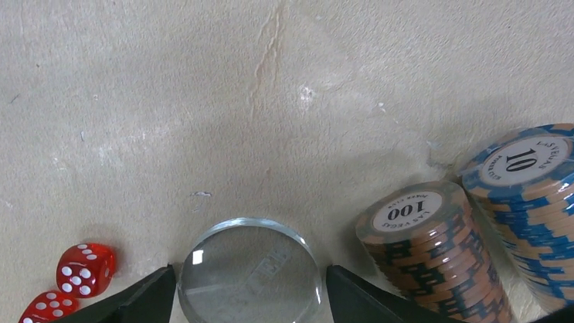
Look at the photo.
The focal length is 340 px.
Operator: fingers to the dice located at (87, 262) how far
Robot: About 6.7 cm.
